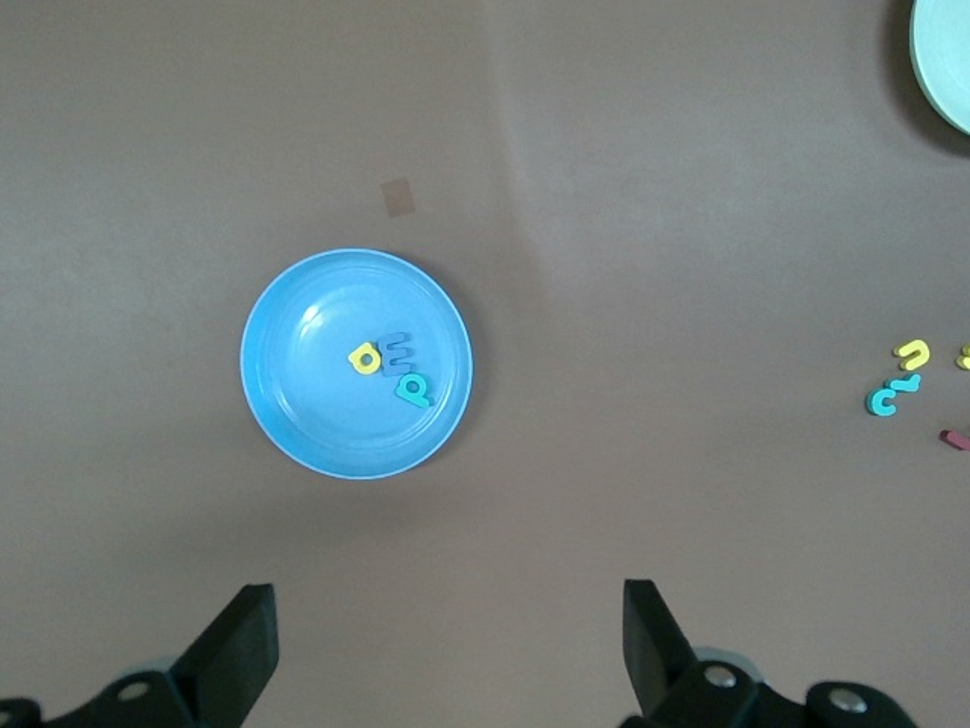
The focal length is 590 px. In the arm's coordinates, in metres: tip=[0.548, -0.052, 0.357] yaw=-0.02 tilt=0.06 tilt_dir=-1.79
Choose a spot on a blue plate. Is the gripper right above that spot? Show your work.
Blue plate: at (341, 420)
Going straight down, the gripper lands at: (483, 379)
Error right in the picture ≈ -0.127 m
Error up in the picture ≈ -0.035 m
Picture right, in the arm's axes = (cos(yaw), sin(yaw)) = (cos(-0.02), sin(-0.02)) = (1.000, -0.020)
Picture up, in the arm's axes = (-sin(yaw), cos(yaw)) = (0.020, 1.000)
Move = error right × picture right + error up × picture up = -0.127 × (1.000, -0.020) + (-0.035) × (0.020, 1.000) = (-0.128, -0.032) m
New position = tip + move = (0.548, -0.052) + (-0.128, -0.032) = (0.420, -0.084) m
Distance to move = √((-0.128)² + (-0.032)²) = 0.132 m
Lined up (within 0.02 m)? 0.132 ≥ 0.02, so no
